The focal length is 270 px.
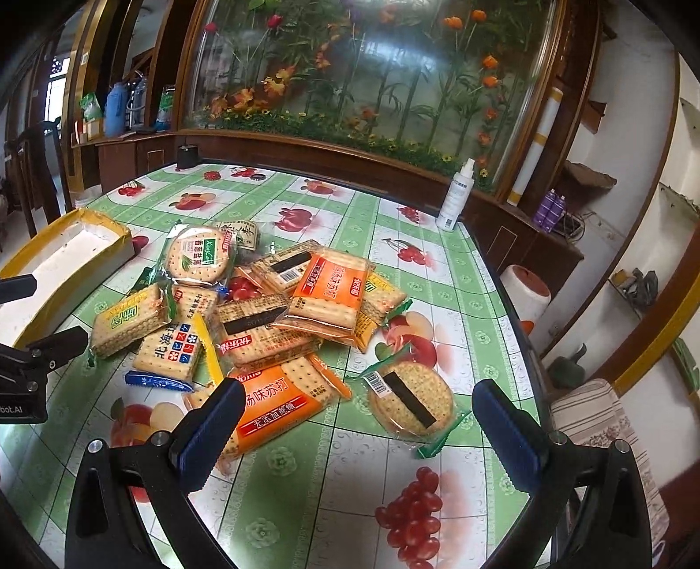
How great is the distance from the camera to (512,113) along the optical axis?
985 millimetres

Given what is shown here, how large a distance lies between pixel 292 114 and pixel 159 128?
811 mm

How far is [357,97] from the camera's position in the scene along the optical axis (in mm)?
1069

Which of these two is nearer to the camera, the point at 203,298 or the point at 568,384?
the point at 203,298

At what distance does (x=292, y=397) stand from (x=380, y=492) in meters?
0.098

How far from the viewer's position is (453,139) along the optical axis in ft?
3.754

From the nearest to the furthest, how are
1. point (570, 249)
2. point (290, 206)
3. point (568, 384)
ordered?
point (290, 206), point (568, 384), point (570, 249)

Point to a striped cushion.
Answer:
(606, 421)

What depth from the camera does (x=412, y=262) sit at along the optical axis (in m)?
0.422

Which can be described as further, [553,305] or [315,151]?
[553,305]

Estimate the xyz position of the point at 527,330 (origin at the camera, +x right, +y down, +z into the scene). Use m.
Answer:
(0.843, 0.208, 1.080)

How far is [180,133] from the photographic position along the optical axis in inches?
42.78

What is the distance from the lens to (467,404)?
227 millimetres

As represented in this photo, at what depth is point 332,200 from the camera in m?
0.538

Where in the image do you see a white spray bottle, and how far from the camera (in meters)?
(456,196), 0.523 meters

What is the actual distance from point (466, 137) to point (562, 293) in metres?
1.051

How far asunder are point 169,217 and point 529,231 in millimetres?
1415

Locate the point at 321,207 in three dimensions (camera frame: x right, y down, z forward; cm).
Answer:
(-5.4, -14.6, 50.1)

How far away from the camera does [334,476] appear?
6.19 inches

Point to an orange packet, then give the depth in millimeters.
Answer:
[280, 405], 175 millimeters

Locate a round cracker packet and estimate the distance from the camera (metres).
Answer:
[410, 402], 0.203 metres
